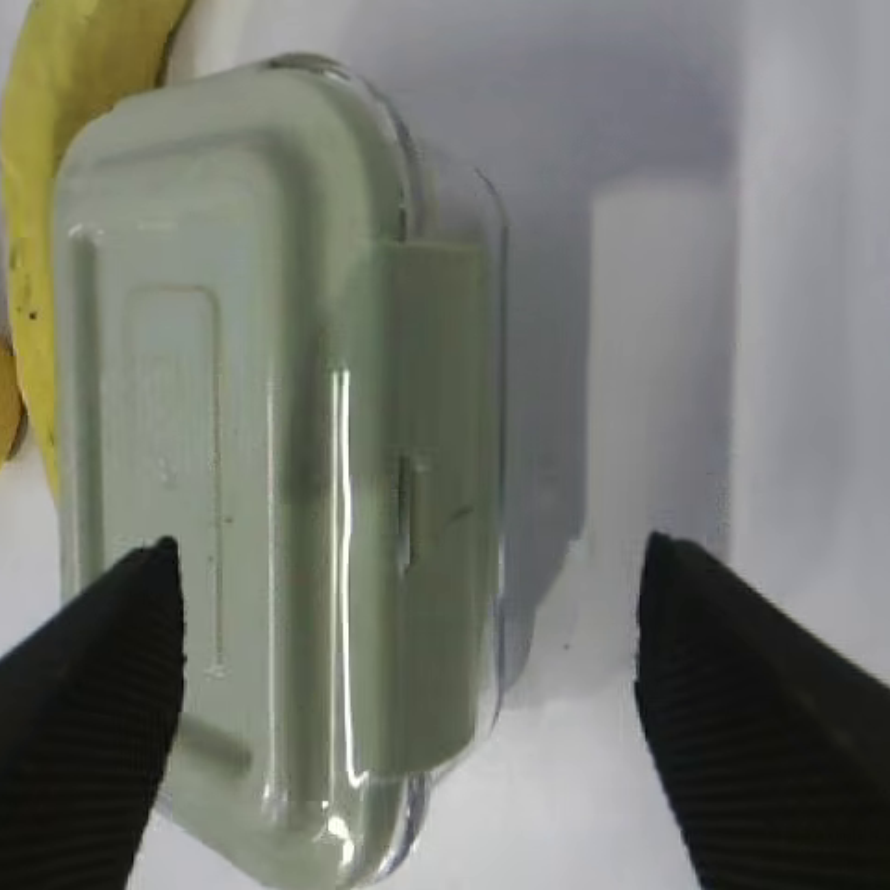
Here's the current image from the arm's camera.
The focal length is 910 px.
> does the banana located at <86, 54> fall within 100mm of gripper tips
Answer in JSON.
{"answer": false}
